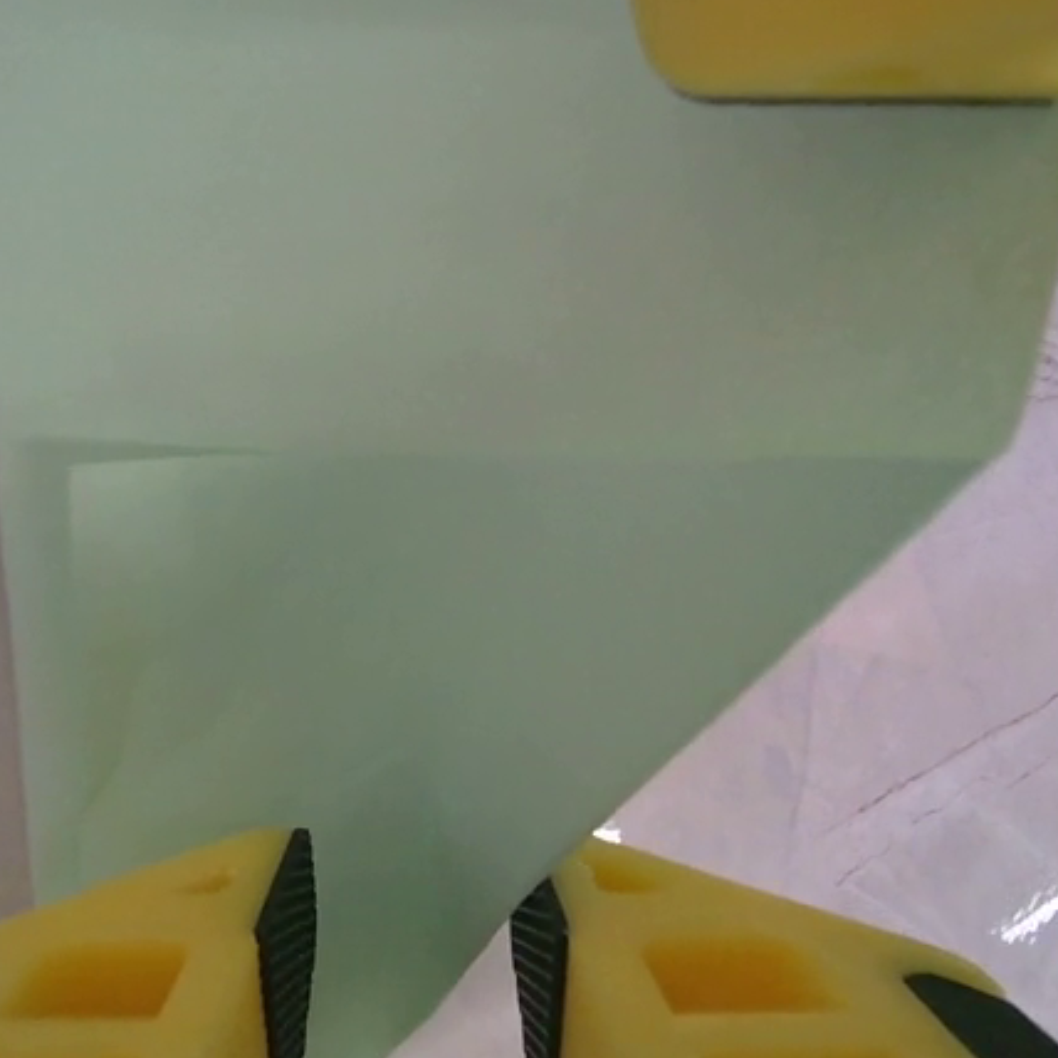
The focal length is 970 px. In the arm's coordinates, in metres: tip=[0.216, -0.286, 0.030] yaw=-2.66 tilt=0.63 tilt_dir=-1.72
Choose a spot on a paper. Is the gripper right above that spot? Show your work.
Paper: pixel (399, 495)
Spot straight below the gripper: (376, 853)
Error right in the picture ~ 0.002 m
Error up in the picture ~ 0.038 m
Picture right, in the arm's axes = (cos(yaw), sin(yaw)) = (cos(-2.66), sin(-2.66)) = (-0.886, -0.463)
Picture up, in the arm's axes = (-sin(yaw), cos(yaw)) = (0.463, -0.886)
Move = error right * picture right + error up * picture up = 0.002 * (-0.886, -0.463) + 0.038 * (0.463, -0.886) = (0.016, -0.035) m
New position = tip + move = (0.216, -0.286) + (0.016, -0.035) = (0.232, -0.321) m
Distance to move = sqrt(0.016**2 + (-0.035)**2) = 0.038 m
Lined up (within 0.02 m)? 0.038 >= 0.02, so no
